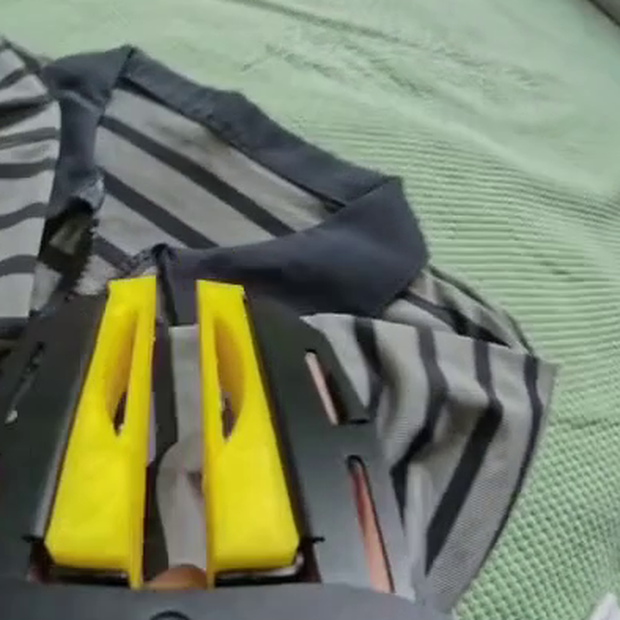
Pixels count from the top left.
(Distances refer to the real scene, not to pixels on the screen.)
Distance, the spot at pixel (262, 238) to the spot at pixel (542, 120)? approx. 38.8 centimetres
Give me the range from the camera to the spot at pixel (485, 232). approx. 32.9 centimetres
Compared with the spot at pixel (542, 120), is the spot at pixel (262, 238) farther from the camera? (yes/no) no
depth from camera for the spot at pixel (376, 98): approx. 36.1 centimetres
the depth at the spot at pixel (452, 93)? approx. 41.4 centimetres
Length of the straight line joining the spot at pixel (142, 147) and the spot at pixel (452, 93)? approx. 31.8 centimetres
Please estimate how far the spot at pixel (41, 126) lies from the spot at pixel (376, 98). approx. 27.2 centimetres
